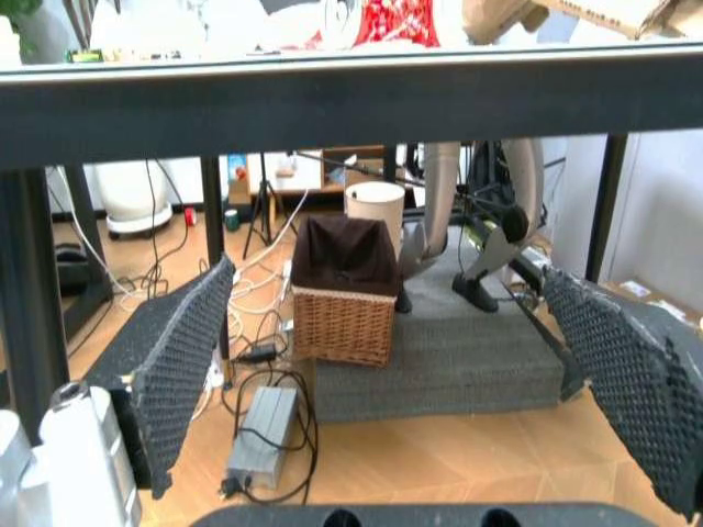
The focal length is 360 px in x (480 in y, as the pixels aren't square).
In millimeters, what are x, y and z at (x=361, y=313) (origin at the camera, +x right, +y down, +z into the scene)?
(40, 115, 1041)

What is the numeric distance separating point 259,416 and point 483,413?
0.69 metres

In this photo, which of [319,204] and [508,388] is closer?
[508,388]

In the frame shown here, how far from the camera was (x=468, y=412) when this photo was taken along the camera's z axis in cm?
110.2

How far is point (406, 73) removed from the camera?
0.749 feet

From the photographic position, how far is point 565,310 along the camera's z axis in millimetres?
91

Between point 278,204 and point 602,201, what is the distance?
191.0 cm

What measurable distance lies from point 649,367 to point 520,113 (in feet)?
0.70

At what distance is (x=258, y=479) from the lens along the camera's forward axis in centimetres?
91.7

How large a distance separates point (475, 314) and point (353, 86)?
3.933 ft

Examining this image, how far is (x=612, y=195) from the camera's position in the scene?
103.7 cm

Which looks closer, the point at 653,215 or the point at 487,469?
the point at 487,469

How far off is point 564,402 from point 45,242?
1.31 meters

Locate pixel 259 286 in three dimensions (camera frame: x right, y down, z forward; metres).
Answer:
(-0.449, 0.094, 1.785)

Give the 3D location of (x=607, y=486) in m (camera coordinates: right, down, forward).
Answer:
(0.674, 0.442, 0.903)

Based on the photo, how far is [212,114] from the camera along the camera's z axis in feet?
0.76

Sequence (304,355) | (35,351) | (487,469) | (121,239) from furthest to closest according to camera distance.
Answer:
(121,239) > (304,355) > (487,469) > (35,351)

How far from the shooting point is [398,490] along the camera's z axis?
909 millimetres

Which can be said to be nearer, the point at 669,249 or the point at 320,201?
the point at 669,249

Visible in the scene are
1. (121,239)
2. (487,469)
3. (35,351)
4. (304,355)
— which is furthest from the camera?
(121,239)

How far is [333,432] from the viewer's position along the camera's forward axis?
106.0 centimetres

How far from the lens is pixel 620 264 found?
4.364ft

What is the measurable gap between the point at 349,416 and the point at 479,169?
182.8cm
